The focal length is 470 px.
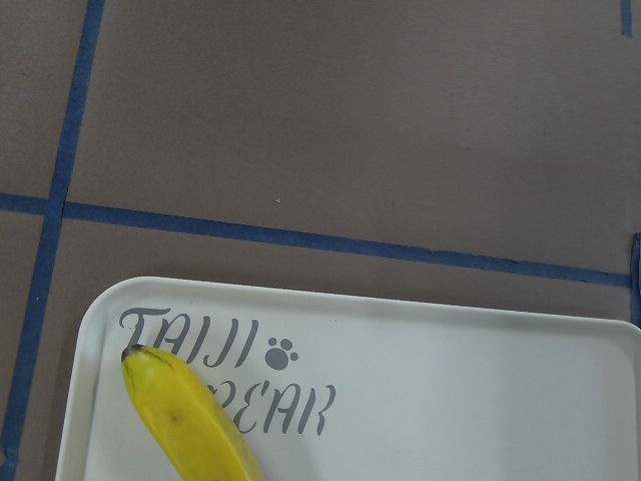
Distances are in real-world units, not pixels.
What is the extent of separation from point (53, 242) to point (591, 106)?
0.39 metres

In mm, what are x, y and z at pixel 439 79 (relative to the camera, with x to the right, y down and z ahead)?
(86, -119, 338)

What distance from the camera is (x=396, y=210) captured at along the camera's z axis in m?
0.32

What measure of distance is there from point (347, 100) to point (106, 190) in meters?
0.17

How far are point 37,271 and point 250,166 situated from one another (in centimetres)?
13.6

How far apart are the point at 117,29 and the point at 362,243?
8.10 inches

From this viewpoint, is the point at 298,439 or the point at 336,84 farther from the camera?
the point at 336,84

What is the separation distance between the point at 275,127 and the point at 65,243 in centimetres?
14.4

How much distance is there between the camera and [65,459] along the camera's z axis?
0.792ft

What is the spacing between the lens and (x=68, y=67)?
283 mm

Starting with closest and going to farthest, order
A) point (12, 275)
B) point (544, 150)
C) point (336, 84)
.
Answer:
point (12, 275)
point (336, 84)
point (544, 150)

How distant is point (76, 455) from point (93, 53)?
0.768 feet

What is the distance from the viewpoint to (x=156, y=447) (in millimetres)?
259

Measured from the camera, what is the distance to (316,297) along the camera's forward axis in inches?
11.20

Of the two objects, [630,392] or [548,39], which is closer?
[630,392]

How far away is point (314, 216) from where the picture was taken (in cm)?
30.2

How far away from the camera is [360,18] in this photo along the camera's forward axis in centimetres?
33.2

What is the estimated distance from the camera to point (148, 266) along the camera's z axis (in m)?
0.28

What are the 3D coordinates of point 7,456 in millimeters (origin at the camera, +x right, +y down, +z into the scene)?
(-166, 113, 244)

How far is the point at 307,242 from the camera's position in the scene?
29.8 centimetres

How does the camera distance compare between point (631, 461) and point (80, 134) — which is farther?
point (631, 461)

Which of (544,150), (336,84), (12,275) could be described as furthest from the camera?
(544,150)

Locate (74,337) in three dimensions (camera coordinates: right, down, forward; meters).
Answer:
(-0.138, 0.053, 0.260)
